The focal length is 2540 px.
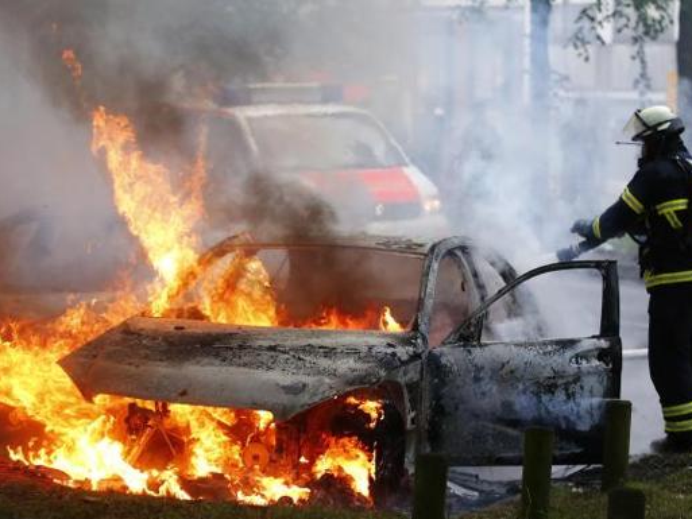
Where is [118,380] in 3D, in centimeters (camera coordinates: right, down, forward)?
(-108, 58, 1201)

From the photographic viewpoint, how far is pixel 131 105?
22.2 meters

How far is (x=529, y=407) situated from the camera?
13.0 metres

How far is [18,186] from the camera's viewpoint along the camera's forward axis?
2277cm

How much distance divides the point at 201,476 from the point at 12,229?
719 cm

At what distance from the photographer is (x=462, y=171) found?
28680 mm

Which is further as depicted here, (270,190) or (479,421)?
(270,190)

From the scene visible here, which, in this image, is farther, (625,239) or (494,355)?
(625,239)

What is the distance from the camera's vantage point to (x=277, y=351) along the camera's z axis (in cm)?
1228

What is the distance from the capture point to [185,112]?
77.1 feet

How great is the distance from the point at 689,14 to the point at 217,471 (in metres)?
23.3

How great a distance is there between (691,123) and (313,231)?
73.4 feet

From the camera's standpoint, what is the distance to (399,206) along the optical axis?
26.5 metres

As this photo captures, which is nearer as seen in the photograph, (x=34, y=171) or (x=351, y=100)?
(x=34, y=171)

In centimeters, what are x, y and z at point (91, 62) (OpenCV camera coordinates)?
(-226, -174, 2244)

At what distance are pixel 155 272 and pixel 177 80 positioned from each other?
6598mm

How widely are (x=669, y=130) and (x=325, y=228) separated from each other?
282 centimetres

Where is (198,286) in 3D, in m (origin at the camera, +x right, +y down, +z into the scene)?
(-0.86, 0.16, 14.81)

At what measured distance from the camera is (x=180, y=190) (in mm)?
18900

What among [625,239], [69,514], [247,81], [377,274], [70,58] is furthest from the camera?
[625,239]

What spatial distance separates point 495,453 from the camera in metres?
12.7

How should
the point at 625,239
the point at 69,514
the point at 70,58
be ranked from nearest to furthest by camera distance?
the point at 69,514 → the point at 70,58 → the point at 625,239

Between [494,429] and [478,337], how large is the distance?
1.57ft
